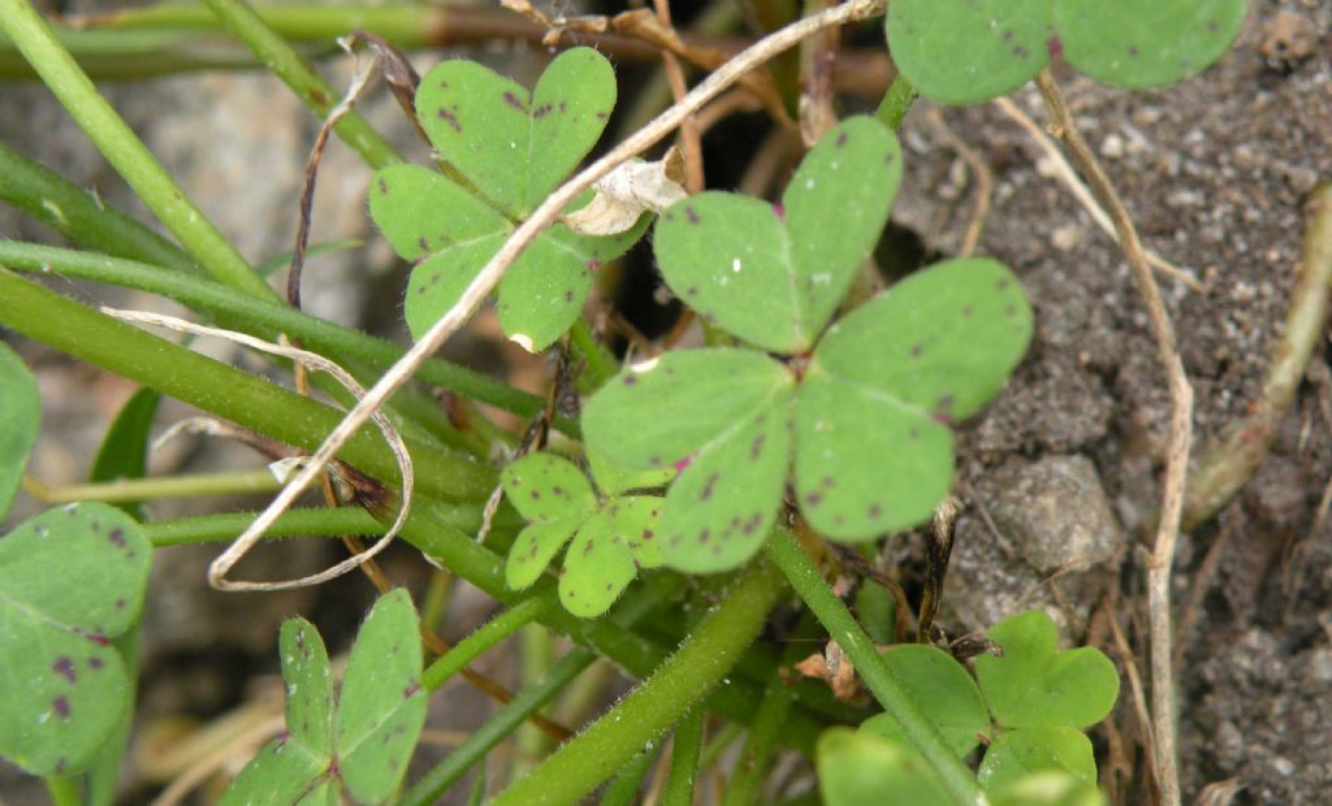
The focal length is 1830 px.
Q: How far into the scene is the spot at [376, 306], counting from the camera? Reply in plain English.
A: 7.9 inches, roughly.
Q: From where this photo was taken, how far away is the green stem at [161, 488]? Reply in plain English.
A: It's about 6.4 inches away.
Q: 10 inches: is the dry brown twig at [1085, 194] farther than that from the camera?
A: nope
